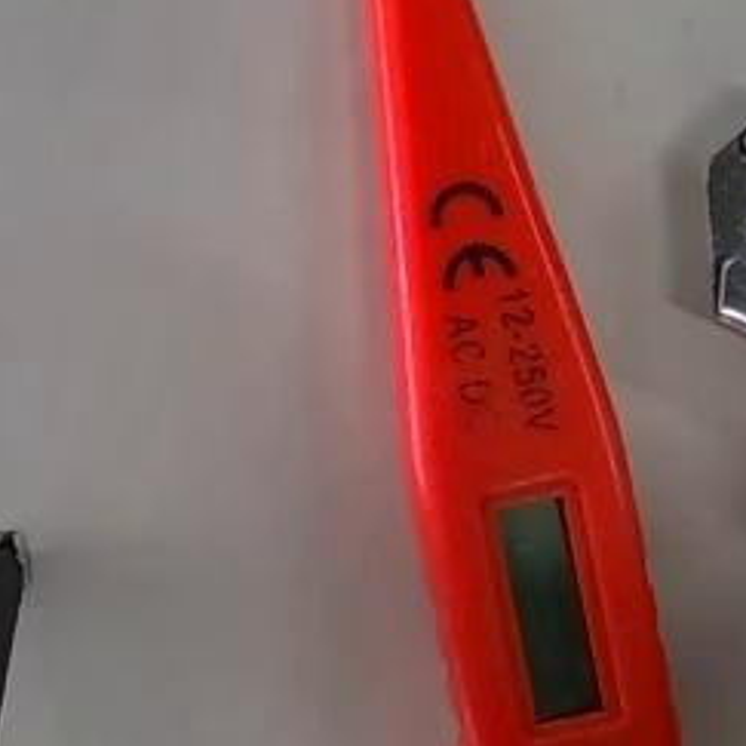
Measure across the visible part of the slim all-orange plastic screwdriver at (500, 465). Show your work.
True span ≈ 1.6 cm
Edges: (408, 484), (619, 442)
Span in pixels = √((619 − 408)² + (484 − 442)²) = 215 px
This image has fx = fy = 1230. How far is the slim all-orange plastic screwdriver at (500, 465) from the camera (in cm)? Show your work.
Distance = focal length × true span ÷ span in pixels = 1230 × 1.6 ÷ 215 = 9.2 cm
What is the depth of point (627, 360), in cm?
10.1
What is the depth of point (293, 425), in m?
0.101
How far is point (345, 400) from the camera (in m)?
0.102
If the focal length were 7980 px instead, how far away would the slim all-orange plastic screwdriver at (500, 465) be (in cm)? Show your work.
Distance = focal length × true span ÷ span in pixels = 7980 × 1.6 ÷ 215 = 59.4 cm
